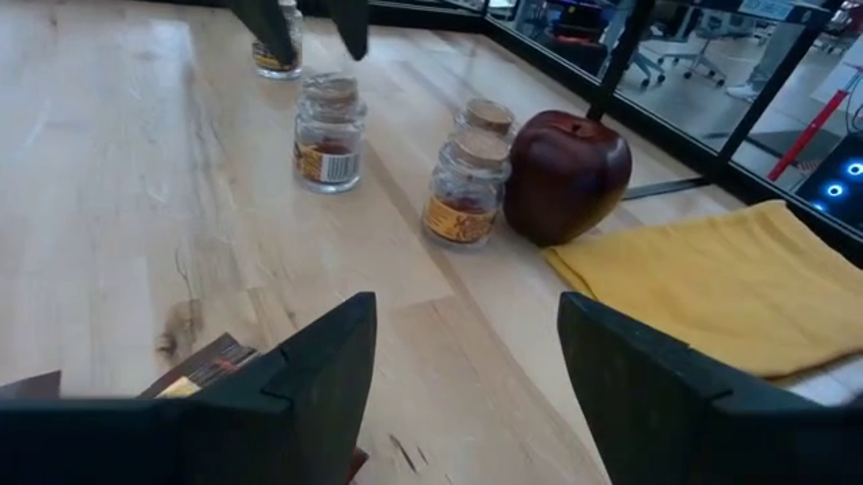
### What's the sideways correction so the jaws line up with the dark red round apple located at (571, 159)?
right by 6.1 centimetres

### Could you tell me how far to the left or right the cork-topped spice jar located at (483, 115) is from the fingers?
right by 2.0 centimetres

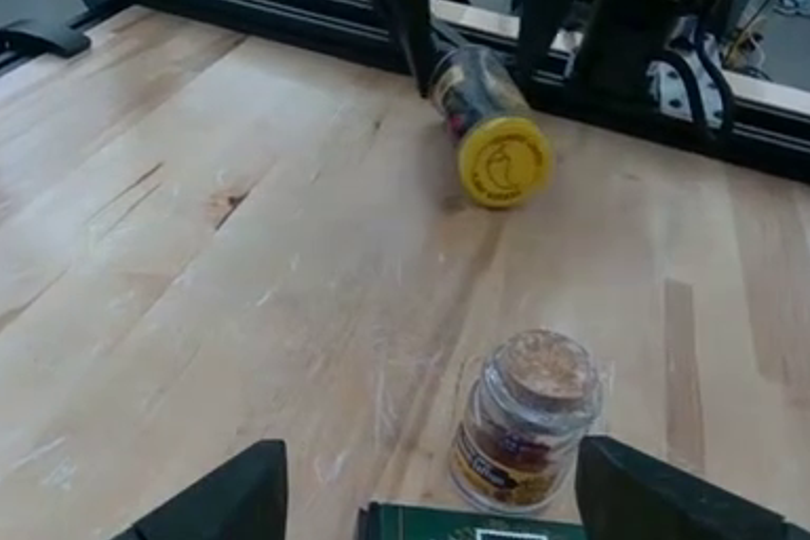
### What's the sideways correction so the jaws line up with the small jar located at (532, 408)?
right by 3.9 centimetres

